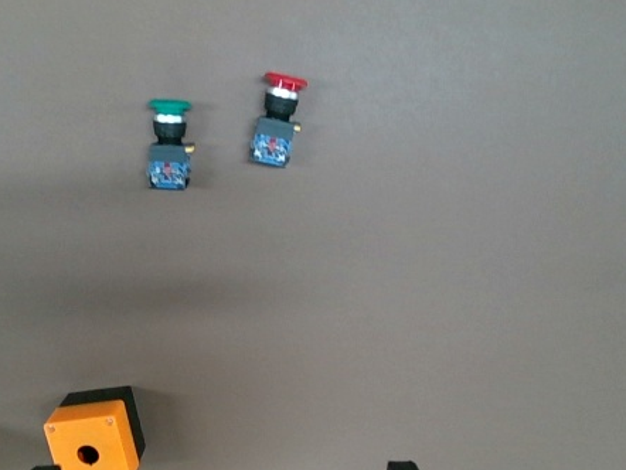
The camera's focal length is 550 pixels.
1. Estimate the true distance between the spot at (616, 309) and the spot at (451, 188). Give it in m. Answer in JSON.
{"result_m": 0.213}
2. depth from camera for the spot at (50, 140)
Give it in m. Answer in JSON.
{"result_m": 0.499}
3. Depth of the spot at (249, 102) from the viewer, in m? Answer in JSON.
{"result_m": 0.505}
